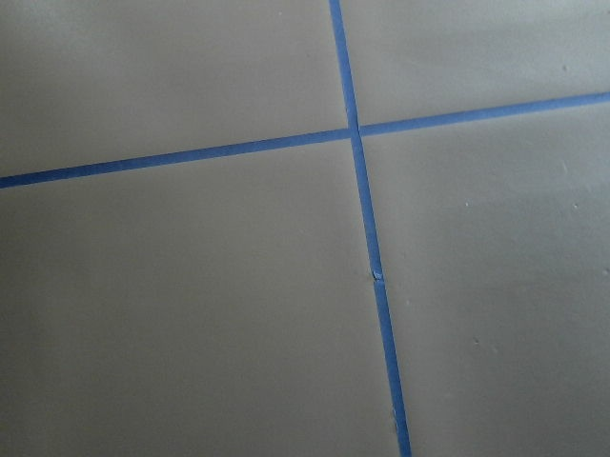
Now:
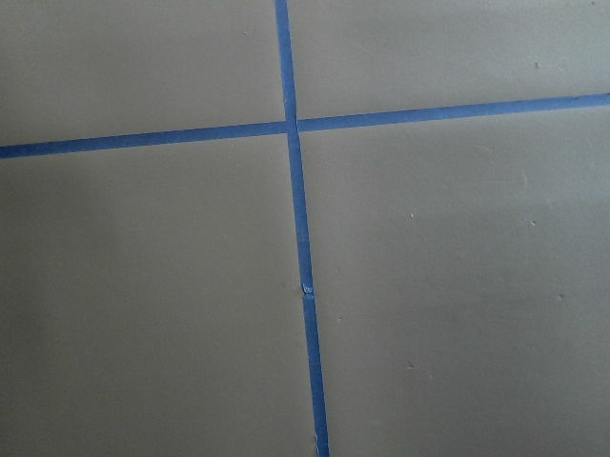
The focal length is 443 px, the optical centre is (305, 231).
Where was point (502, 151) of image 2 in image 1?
[542, 144]
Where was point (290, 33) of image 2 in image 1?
[348, 53]
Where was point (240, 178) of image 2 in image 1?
[312, 180]
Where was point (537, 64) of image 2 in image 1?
[565, 67]
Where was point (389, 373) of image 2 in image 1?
[457, 349]
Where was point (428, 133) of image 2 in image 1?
[475, 132]
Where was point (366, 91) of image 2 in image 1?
[417, 98]
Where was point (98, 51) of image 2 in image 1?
[183, 77]
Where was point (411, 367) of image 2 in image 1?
[476, 342]
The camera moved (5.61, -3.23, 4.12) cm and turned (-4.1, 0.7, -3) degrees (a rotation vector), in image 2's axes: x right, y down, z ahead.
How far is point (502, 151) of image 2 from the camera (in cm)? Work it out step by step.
In image 1: (542, 144)
Lens distortion: small
Without the rotation = (542, 144) rotated by (4.1, -0.7, 3) degrees = (544, 124)
Disparity in x = 544 - 502 = 42 px
Pixels from centre = 544 - 305 = 239 px
Depth = (focal length * move right - pixels from centre * move ahead) / disparity = (443 * 5.61 - 239 * 4.12) / 42 = (2485.23 - 984.68) / 42 = 1500.55 / 42 = 35.7 cm
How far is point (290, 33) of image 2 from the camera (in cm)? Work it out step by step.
In image 1: (348, 53)
Lens distortion: small
Without the rotation = (348, 53) rotated by (4.1, -0.7, 3) degrees = (354, 18)
Disparity in x = 354 - 290 = 64 px
Pixels from centre = 354 - 305 = 49 px
Depth = (focal length * move right - pixels from centre * move ahead) / disparity = (443 * 5.61 - 49 * 4.12) / 64 = (2485.23 - 201.88) / 64 = 2283.35 / 64 = 35.7 cm
